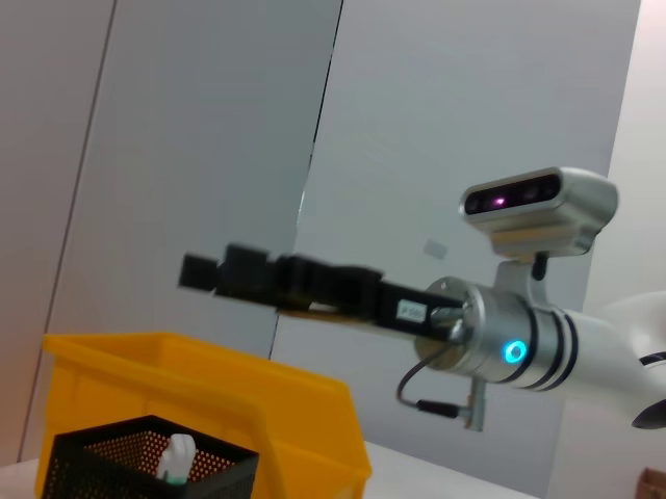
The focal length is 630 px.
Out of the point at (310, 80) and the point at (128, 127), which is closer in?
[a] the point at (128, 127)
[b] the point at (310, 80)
a
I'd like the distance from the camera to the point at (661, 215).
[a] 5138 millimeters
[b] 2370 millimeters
b
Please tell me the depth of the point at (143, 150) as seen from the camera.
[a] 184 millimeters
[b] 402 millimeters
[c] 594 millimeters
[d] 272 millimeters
c
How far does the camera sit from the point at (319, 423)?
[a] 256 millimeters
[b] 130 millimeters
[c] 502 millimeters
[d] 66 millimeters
c
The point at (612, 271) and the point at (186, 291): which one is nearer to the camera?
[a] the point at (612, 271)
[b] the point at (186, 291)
b
